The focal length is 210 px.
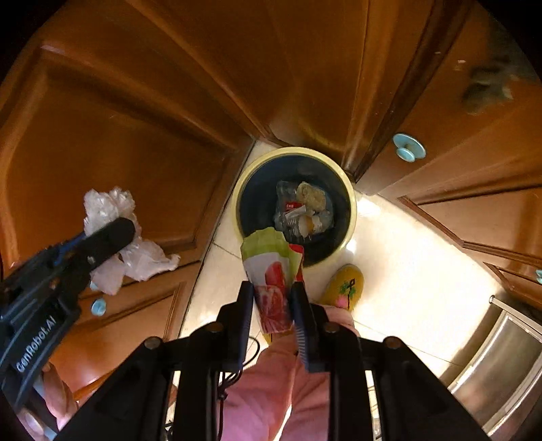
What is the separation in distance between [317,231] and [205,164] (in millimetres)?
300

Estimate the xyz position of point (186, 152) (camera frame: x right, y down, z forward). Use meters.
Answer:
(-0.163, -0.155, 0.355)

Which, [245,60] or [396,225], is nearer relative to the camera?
[245,60]

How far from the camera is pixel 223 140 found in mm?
434

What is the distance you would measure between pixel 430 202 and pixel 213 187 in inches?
19.76

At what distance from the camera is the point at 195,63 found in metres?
0.195

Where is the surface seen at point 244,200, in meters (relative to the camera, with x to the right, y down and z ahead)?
(-0.054, -0.065, 0.413)

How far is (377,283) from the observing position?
51.4 cm

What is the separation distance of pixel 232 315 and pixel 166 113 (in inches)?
12.56

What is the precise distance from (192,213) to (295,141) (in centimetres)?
29.3

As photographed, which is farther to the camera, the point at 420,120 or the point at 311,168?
the point at 311,168

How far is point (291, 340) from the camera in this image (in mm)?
482

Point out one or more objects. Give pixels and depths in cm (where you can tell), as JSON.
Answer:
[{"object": "bag", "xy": [142, 258]}, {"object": "pink trouser leg", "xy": [271, 390]}, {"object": "steel appliance", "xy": [501, 356]}, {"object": "yellow slipper", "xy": [344, 285], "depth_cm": 48.8}]

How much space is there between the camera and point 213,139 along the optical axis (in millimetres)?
405

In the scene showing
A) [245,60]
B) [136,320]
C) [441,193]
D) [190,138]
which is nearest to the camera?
[245,60]

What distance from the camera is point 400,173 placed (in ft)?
0.831

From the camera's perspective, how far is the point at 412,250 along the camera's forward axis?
18.87 inches

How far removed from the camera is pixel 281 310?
110 mm
